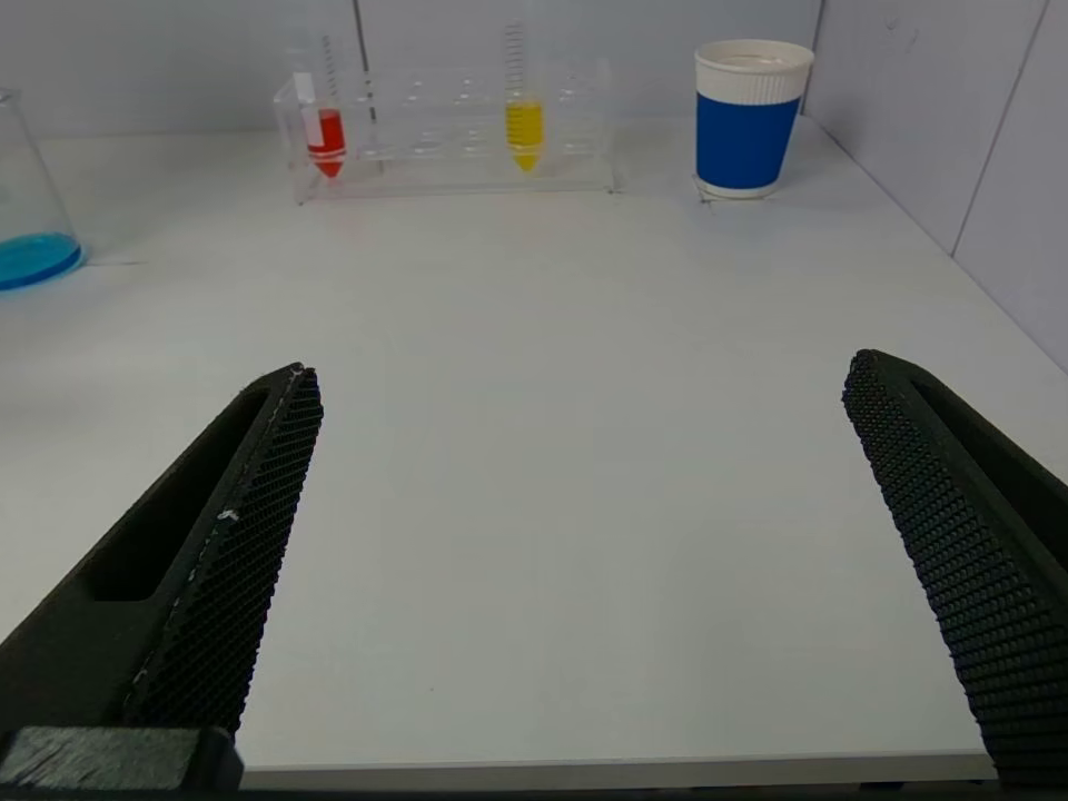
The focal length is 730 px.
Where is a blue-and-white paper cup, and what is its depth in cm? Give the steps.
Position in the image: (751, 70)
Endpoints: (696, 119), (794, 119)
Span in the image = 794 − 696 = 98 px
Real span ≈ 6.4 cm
Distance from the camera = focal length × real span ÷ span in the image = 730 × 6.4 ÷ 98 = 47.7 cm
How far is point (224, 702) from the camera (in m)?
0.086
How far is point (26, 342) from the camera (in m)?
0.400
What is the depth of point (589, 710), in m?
0.226
